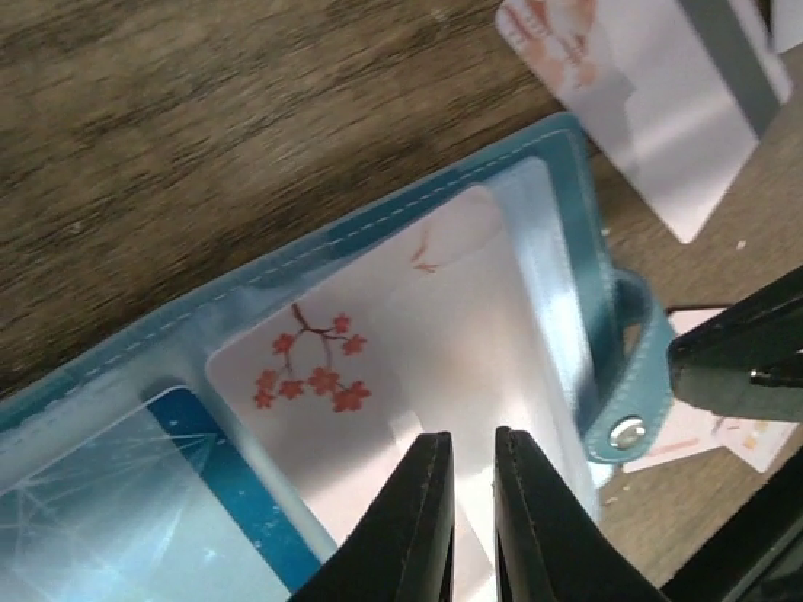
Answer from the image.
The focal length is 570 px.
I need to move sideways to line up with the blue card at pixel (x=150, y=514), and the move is 2.0 inches to the left.
